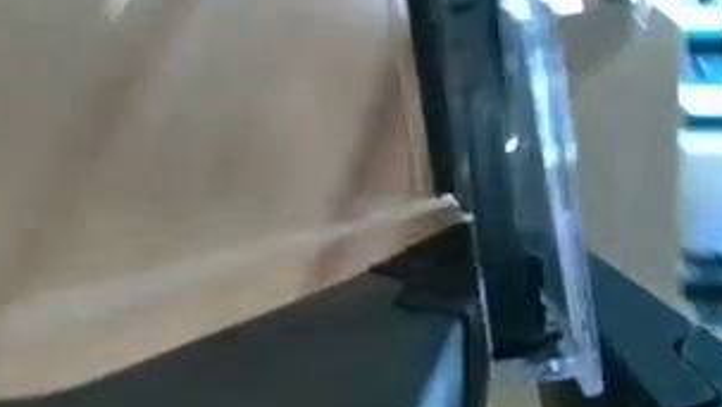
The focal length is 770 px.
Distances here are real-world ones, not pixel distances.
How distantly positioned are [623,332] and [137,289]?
0.432 feet

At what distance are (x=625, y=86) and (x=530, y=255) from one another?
36.0cm

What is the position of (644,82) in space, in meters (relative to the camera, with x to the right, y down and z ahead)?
(0.155, -0.066, 0.404)

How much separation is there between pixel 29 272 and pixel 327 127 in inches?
4.25

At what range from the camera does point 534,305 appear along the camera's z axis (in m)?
0.075

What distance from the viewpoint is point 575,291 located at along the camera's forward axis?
2.93 inches

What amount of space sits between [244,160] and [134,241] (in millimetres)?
41

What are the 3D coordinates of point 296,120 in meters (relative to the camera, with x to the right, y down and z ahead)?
(-0.018, -0.025, 0.228)

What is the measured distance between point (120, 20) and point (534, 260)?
0.124 m

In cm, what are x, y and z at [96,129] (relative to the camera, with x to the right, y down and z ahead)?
(-5.5, -1.6, 16.6)

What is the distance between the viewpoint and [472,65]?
74 mm

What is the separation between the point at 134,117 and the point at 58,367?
0.054m

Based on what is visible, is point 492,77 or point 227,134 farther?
point 227,134

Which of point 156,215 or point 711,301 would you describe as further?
point 711,301

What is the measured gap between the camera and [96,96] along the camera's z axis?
0.165 meters

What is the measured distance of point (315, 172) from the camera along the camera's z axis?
23.8cm

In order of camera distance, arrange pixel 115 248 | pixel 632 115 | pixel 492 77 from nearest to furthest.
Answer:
pixel 492 77
pixel 115 248
pixel 632 115

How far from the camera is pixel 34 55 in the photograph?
5.95 inches

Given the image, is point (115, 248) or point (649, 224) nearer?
point (115, 248)

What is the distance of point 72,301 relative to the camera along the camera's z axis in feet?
0.544

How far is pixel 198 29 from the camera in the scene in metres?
0.189

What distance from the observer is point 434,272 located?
3.52 inches

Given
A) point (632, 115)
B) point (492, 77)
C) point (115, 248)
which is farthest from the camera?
point (632, 115)
